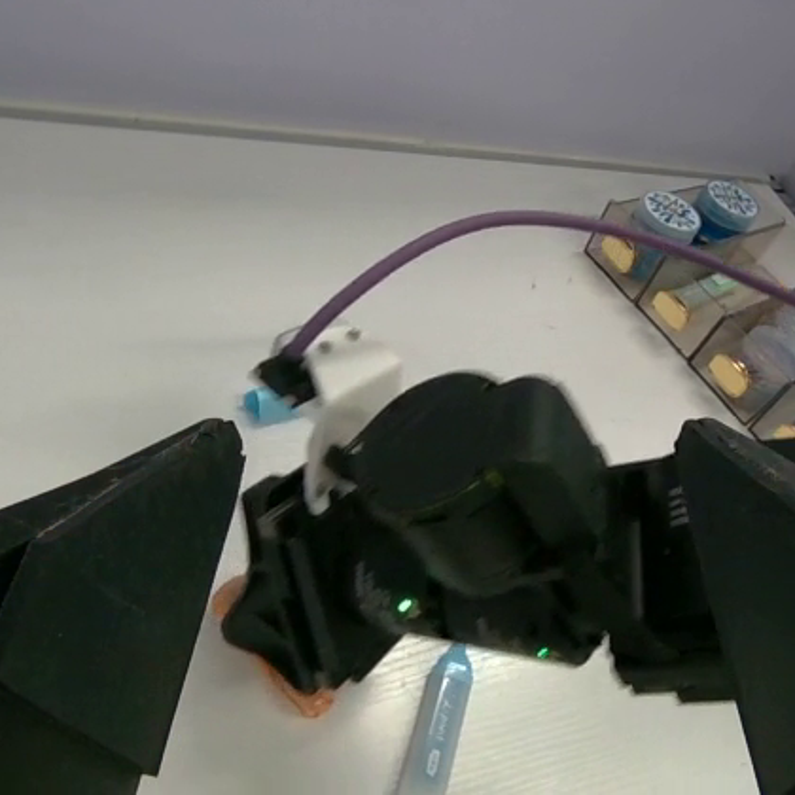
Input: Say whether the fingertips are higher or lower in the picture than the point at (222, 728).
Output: In the picture, the fingertips appear higher than the point at (222, 728).
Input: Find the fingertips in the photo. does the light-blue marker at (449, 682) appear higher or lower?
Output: In the photo, the light-blue marker at (449, 682) appears lower than the fingertips.
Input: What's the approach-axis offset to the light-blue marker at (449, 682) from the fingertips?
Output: It's 3.3 centimetres.
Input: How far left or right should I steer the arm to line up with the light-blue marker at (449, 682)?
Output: Roughly 1.4 centimetres left for the light-blue marker at (449, 682).
